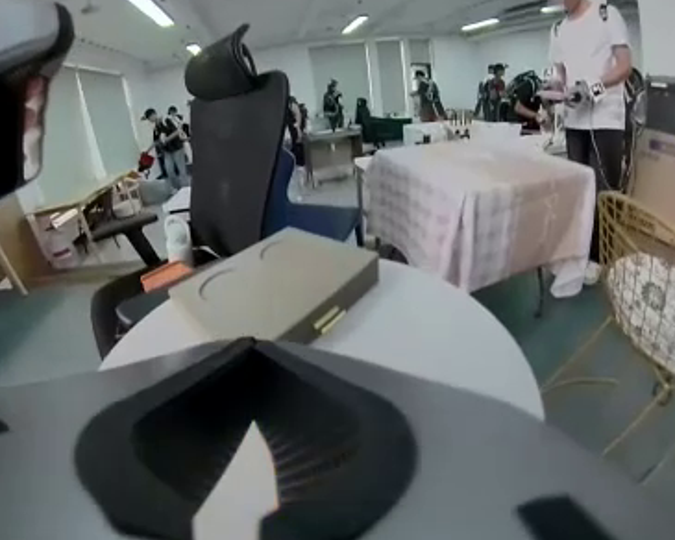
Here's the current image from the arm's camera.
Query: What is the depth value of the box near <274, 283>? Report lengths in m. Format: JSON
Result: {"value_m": 0.355}
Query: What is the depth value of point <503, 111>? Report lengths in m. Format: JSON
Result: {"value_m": 3.055}
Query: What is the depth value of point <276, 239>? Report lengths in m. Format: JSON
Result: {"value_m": 0.453}
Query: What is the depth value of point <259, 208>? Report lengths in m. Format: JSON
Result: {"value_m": 0.644}
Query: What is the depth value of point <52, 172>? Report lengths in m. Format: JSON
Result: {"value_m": 2.260}
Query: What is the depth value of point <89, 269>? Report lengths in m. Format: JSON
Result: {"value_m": 2.170}
